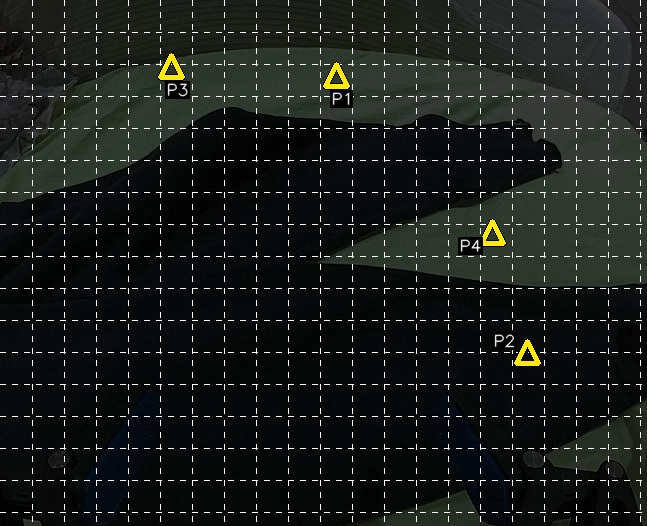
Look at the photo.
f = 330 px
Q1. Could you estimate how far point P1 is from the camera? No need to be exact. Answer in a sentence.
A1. The camera is 39 centimeters from point P1.

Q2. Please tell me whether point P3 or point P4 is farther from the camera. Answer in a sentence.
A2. Point P3 sits farther back.

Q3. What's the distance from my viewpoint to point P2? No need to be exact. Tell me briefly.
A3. Estimated at 20 centimeters.

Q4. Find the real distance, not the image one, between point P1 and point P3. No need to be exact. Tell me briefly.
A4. About 23 centimeters.

